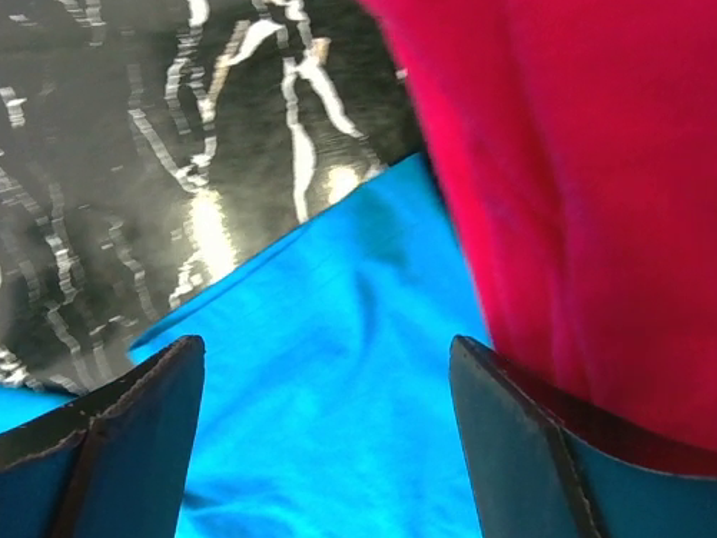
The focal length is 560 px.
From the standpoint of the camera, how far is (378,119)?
0.176 meters

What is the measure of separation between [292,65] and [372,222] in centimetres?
5.6

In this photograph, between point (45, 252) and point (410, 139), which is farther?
point (45, 252)

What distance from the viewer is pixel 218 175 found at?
204mm

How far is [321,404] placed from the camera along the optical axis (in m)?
0.224

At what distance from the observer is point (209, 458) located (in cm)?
25.8

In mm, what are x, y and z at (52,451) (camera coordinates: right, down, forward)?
(-41, 24, 72)

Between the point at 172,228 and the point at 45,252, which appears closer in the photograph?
the point at 172,228

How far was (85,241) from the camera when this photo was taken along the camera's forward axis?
24.1 centimetres

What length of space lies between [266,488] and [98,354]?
106 mm

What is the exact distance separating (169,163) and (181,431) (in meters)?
0.119

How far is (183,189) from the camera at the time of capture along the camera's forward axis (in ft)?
0.695

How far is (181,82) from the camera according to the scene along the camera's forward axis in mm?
194

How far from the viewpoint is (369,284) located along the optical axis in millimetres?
195

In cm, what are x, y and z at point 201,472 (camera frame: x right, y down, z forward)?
(-7.5, 9.7, 26.1)

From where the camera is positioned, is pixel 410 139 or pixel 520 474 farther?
pixel 410 139

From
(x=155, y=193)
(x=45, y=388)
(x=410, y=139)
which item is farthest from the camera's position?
(x=45, y=388)

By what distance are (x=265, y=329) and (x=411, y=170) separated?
89 millimetres

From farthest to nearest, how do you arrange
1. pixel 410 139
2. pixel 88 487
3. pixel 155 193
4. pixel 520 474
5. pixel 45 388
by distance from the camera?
1. pixel 45 388
2. pixel 155 193
3. pixel 410 139
4. pixel 520 474
5. pixel 88 487

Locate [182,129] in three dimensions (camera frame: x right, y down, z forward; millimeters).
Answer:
(-64, -51, 201)

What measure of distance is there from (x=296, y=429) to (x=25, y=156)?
0.165m

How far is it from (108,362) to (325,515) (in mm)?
128

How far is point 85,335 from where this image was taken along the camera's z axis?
267mm
